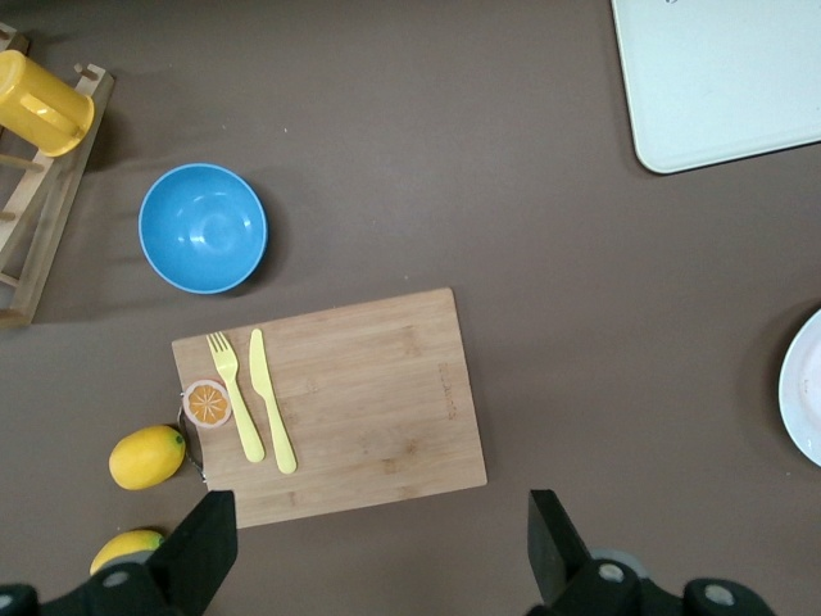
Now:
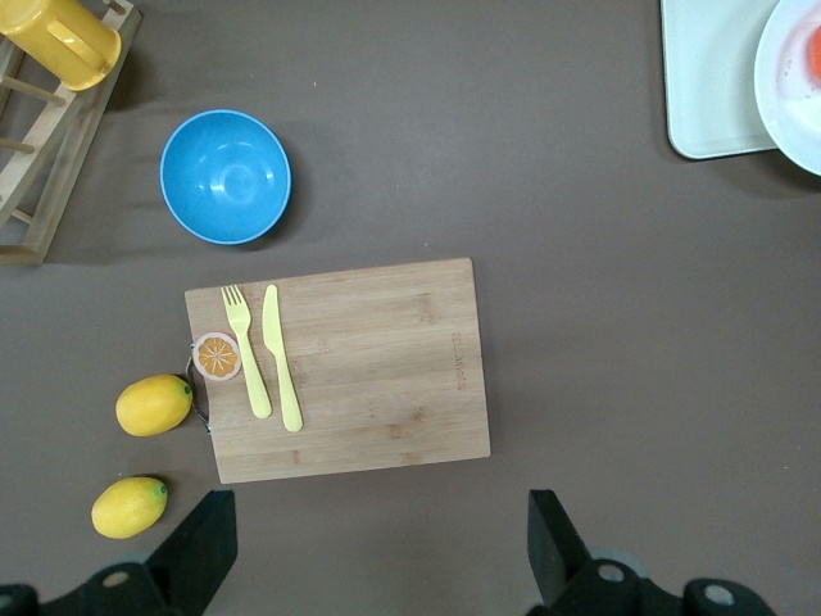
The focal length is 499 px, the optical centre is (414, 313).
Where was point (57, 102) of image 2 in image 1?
[35, 169]
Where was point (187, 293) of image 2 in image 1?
[174, 343]
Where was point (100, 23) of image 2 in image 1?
[73, 91]
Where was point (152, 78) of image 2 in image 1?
[127, 138]
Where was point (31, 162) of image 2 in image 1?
[13, 228]
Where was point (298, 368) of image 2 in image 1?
[288, 410]
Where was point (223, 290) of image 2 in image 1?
[209, 338]
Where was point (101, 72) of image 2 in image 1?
[76, 137]
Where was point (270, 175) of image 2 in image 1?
[247, 222]
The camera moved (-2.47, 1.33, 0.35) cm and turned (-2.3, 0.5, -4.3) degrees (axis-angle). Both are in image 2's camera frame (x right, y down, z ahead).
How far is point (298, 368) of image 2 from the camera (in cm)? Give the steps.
In image 1: (288, 410)
Lens distortion: small
Without the rotation = (288, 410) rotated by (2.3, -0.5, 4.3) degrees = (278, 380)
Parallax in x = 278 - 298 = -20 px
Pixels from centre = 278 - 414 = -136 px
Depth = (focal length · move right - pixels from centre · move ahead) / parallax = (499 · (-2.47) - (-136) · 0.35) / (-20) = (-1232.53 - (-47.6)) / (-20) = -1184.93 / (-20) = 59.2 cm
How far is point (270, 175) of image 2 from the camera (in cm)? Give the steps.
In image 1: (247, 222)
Lens distortion: small
Without the rotation = (247, 222) rotated by (2.3, -0.5, 4.3) degrees = (249, 188)
Parallax in x = 249 - 270 = -21 px
Pixels from centre = 249 - 414 = -165 px
Depth = (focal length · move right - pixels from centre · move ahead) / parallax = (499 · (-2.47) - (-165) · 0.35) / (-21) = (-1232.53 - (-57.75)) / (-21) = -1174.78 / (-21) = 55.9 cm
